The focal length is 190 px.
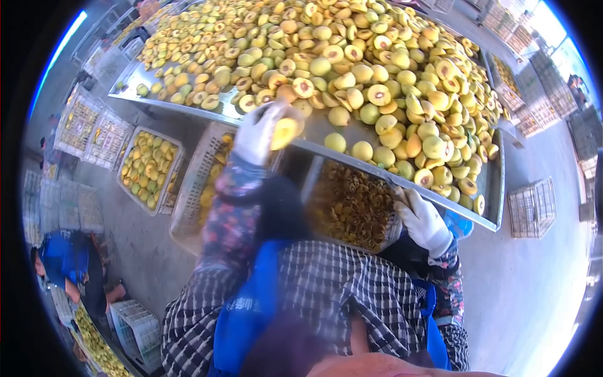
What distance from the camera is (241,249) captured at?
12.66 inches

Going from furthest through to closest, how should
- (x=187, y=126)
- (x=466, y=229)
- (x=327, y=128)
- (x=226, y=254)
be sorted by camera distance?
(x=187, y=126) > (x=466, y=229) > (x=327, y=128) > (x=226, y=254)

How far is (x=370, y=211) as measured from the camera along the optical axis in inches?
28.44

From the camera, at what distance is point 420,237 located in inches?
11.91

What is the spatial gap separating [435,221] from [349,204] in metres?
0.435

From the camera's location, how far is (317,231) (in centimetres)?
64.3

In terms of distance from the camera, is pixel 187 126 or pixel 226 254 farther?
pixel 187 126

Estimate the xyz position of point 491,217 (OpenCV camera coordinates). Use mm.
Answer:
(567, 82, 435)

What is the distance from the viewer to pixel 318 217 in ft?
2.247

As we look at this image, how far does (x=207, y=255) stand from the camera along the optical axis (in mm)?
294

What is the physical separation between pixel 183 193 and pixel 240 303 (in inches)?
27.28

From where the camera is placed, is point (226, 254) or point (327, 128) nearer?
point (226, 254)

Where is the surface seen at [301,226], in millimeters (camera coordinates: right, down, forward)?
(-43, 90, 505)

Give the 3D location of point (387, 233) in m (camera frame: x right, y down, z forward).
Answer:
(0.254, 0.150, 0.665)

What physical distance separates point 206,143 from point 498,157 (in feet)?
3.873

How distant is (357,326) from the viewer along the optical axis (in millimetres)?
190

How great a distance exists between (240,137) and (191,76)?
0.692 metres

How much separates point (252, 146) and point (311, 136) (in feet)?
1.026

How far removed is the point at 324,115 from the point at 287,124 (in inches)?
10.21

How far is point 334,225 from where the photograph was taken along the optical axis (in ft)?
2.217

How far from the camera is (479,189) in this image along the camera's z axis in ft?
1.670

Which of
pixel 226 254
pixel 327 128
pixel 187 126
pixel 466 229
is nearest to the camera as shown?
pixel 226 254
